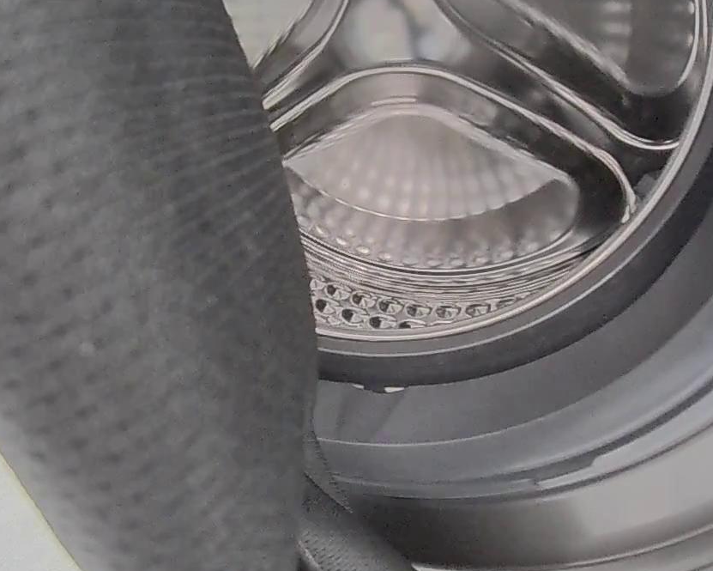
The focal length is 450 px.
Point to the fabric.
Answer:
(39, 173)

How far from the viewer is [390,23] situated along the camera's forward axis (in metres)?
0.33

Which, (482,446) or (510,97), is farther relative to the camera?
(510,97)

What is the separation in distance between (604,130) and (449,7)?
0.507 ft

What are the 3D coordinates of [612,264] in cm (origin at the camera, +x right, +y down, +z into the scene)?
(9.5, -0.7, 16.3)

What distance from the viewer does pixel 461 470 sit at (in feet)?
0.47

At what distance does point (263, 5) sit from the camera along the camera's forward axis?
35.9 centimetres

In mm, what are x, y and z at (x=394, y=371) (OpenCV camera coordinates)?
(18, 39, 207)

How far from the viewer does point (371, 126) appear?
15.46 inches

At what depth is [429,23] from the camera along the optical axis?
1.065ft

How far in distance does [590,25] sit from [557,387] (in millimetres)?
305

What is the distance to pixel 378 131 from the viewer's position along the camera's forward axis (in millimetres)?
394

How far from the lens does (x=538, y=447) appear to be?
0.13m

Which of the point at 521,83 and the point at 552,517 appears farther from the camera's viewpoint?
the point at 521,83

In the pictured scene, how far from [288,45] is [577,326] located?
0.34m

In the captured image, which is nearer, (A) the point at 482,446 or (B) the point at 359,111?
(A) the point at 482,446

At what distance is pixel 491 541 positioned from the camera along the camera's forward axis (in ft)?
0.52

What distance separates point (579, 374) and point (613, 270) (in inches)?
1.92
